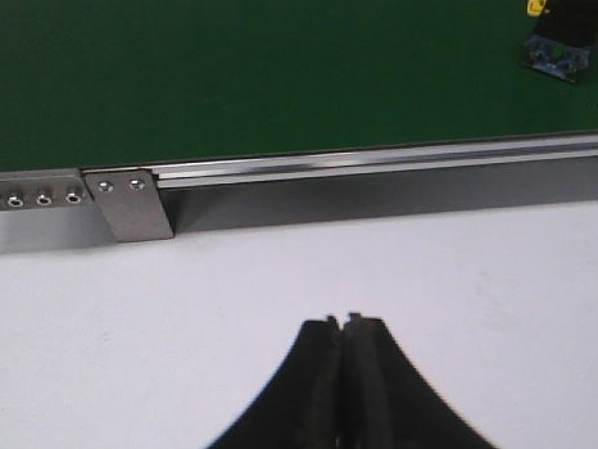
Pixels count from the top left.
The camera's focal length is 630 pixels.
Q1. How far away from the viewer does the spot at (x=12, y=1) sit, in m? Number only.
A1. 0.398

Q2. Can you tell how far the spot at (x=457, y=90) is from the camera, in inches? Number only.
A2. 13.9

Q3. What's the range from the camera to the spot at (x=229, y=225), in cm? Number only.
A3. 39.2

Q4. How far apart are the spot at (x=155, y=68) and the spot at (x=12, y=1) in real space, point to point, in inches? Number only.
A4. 4.3

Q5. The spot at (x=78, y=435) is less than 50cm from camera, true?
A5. Yes

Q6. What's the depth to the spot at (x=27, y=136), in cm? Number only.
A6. 34.2

